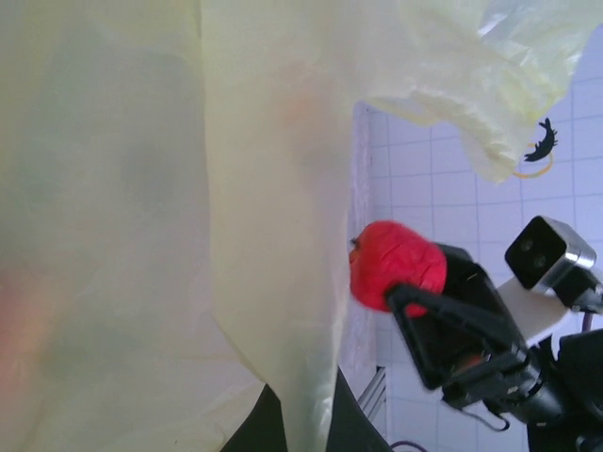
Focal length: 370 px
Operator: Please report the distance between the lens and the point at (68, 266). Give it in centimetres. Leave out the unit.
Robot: 20.2
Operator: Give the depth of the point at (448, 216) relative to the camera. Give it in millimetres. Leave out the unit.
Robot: 760
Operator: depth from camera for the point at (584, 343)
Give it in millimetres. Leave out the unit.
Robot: 261
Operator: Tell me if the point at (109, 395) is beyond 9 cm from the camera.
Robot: Yep
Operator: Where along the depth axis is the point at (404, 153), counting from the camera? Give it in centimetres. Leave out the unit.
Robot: 79.5
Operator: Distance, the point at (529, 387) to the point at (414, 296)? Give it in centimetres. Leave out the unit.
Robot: 11.7
